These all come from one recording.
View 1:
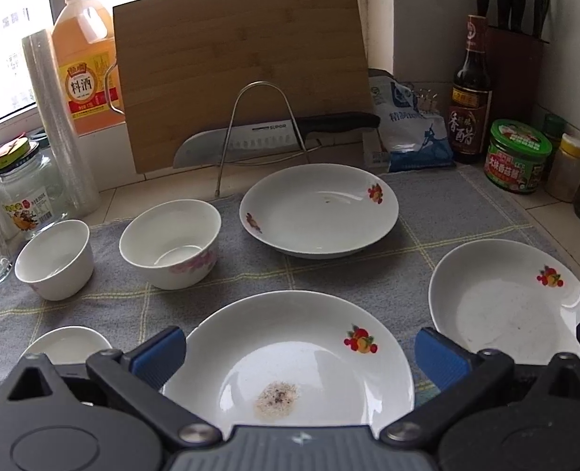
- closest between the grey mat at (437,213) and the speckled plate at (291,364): the speckled plate
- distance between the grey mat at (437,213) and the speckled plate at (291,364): 10.6 inches
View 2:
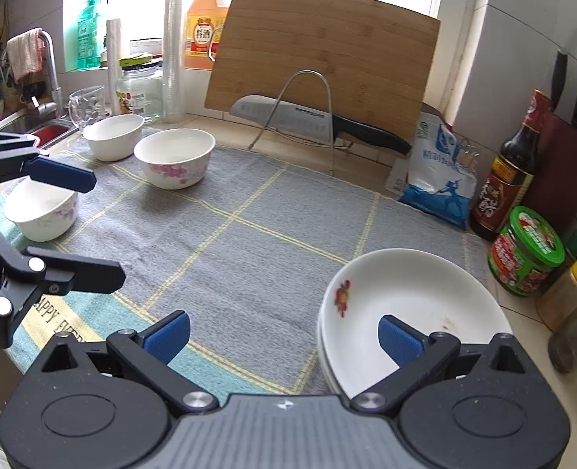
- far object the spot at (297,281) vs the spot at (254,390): the spot at (297,281)
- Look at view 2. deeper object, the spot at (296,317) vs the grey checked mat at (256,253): the grey checked mat at (256,253)
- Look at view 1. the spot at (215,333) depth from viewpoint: 10.8 inches
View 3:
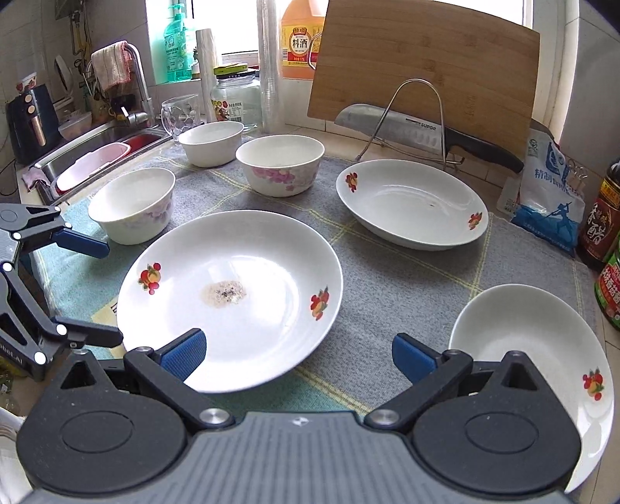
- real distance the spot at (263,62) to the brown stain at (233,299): 18.0 inches
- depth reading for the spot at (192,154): 15.4 inches
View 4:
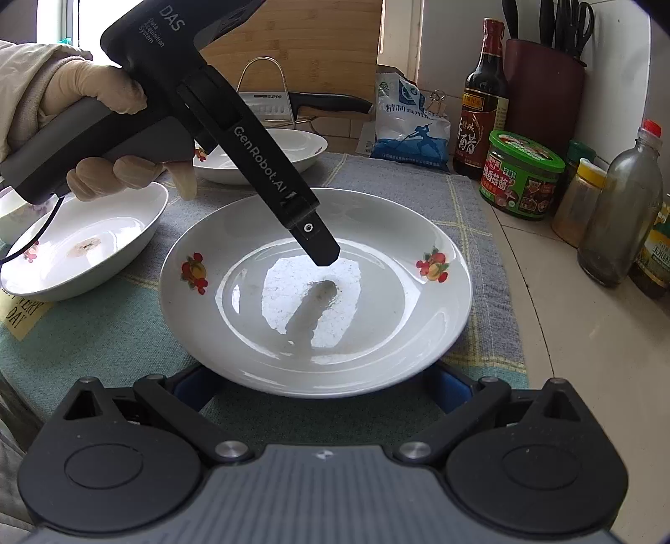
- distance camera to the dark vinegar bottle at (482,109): 12.5 inches
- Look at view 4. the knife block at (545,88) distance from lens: 10.7 inches
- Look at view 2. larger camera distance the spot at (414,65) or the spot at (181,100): the spot at (181,100)
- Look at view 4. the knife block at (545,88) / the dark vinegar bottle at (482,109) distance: 4.2 inches
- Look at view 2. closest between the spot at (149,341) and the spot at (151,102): the spot at (149,341)
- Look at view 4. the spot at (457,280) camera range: 6.3 inches
